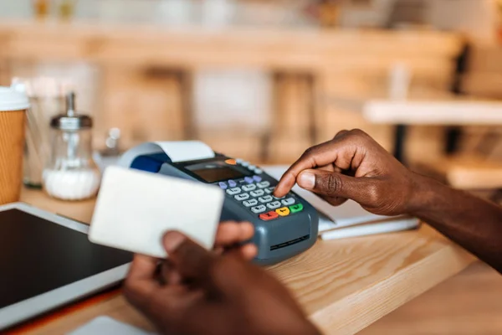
Distance (the glass sugar shaker at 71,157, the metal shaker lid at 71,117) (centimetres)	6.1
Distance (pixel 98,229, pixel 251,200) (centimetres)	18.8
Distance (pixel 89,188, pixel 161,199) (centimetres)	33.6
the glass sugar shaker vs pixel 98,229 nearer	pixel 98,229
pixel 251,200-the metal shaker lid at 71,117 closer to camera	pixel 251,200
closer to camera (pixel 161,199 vs pixel 89,188)	pixel 161,199
